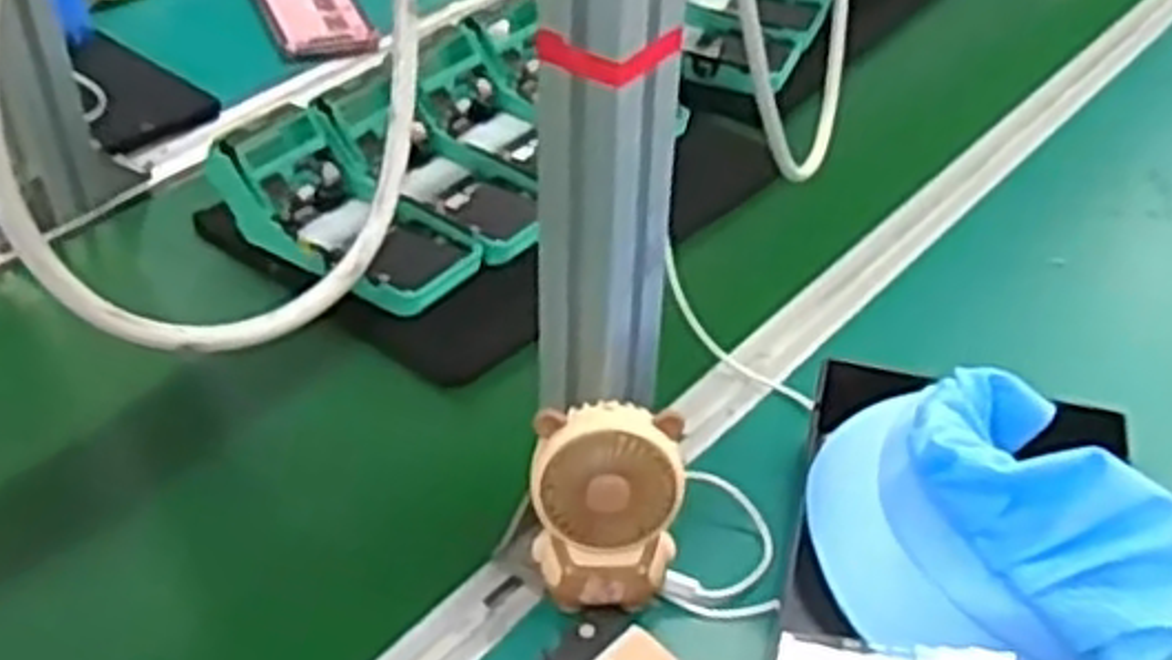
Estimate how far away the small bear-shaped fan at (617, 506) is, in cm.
59.2
